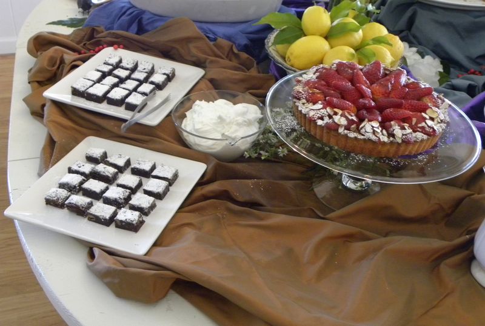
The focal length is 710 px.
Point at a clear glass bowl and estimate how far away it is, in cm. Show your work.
Location: (217, 143)
Edges: (171, 113), (259, 135)
Span in pixels = sqrt((259 - 171)^2 + (135 - 113)^2) = 91 px
True span: about 15.6 cm
Depth = focal length * true span / span in pixels = 710 * 15.6 / 91 = 121.7 cm
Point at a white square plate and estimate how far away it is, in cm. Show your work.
Location: (99, 231)
Edges: (5, 211), (190, 189)
Span in pixels = sqrt((190 - 5)^2 + (211 - 189)^2) = 186 px
True span: about 28.8 cm
Depth = focal length * true span / span in pixels = 710 * 28.8 / 186 = 109.9 cm
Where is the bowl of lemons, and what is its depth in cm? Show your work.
Location: (330, 38)
Edges: (268, 37), (401, 42)
Span in pixels = sqrt((401 - 268)^2 + (42 - 37)^2) = 133 px
True span: about 25.6 cm
Depth = focal length * true span / span in pixels = 710 * 25.6 / 133 = 136.7 cm
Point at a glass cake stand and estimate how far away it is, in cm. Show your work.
Location: (370, 168)
Edges: (275, 131), (470, 166)
Span in pixels = sqrt((470 - 275)^2 + (166 - 131)^2) = 198 px
True span: about 31.2 cm
Depth = focal length * true span / span in pixels = 710 * 31.2 / 198 = 111.9 cm
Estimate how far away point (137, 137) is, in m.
1.251
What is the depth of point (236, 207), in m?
1.129
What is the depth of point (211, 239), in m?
1.079
